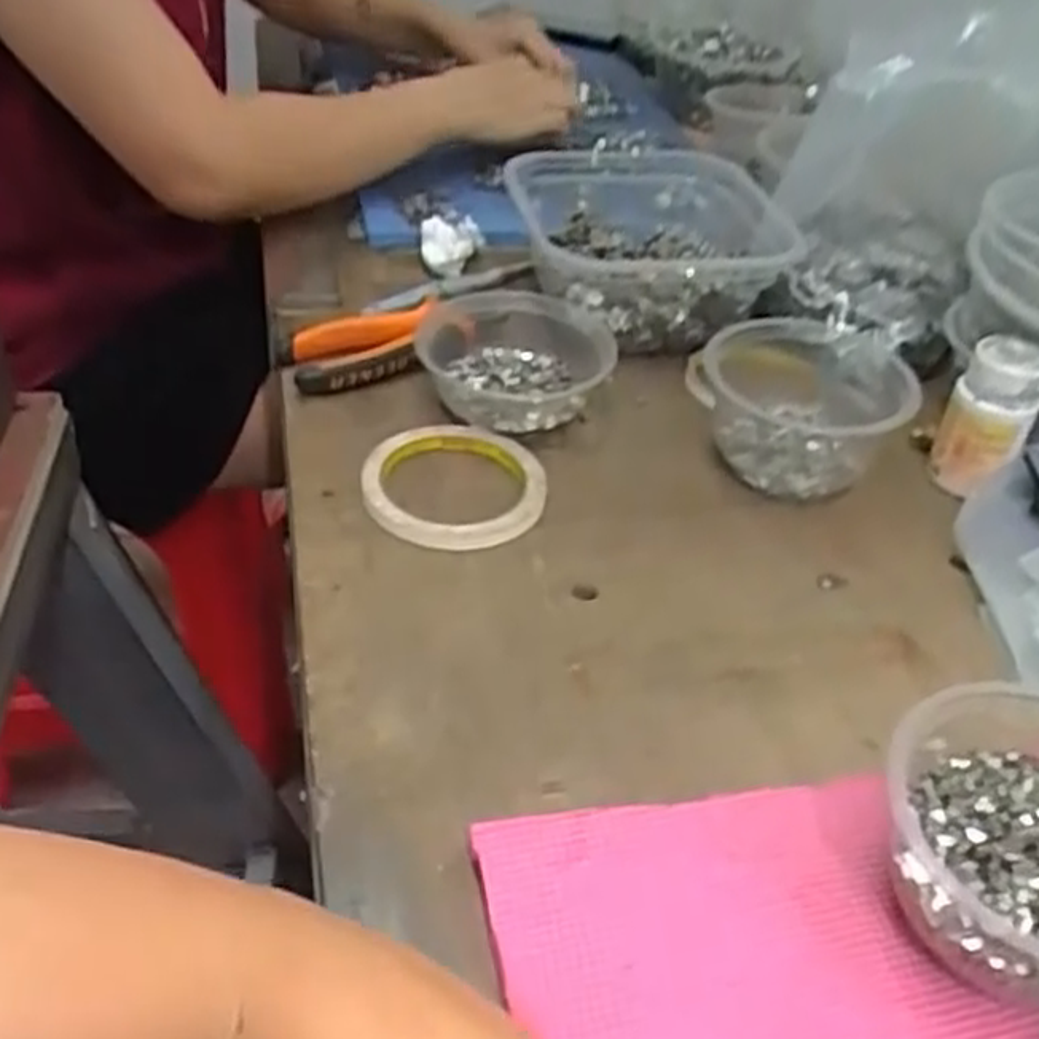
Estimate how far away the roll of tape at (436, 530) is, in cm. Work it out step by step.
Endpoints: (360, 488), (547, 488)
Physical size ~ 10.1 cm
Size in pixels = 547 - 360 = 187 px
Focal length ~ 1110 px
Depth = focal length * physical size / size in pixels = 1110 * 10.1 / 187 = 60.0 cm
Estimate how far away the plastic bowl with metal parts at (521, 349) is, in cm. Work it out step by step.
Endpoints: (418, 359), (617, 359)
Physical size ~ 12.2 cm
Size in pixels = 617 - 418 = 199 px
Depth = focal length * physical size / size in pixels = 1110 * 12.2 / 199 = 68.1 cm
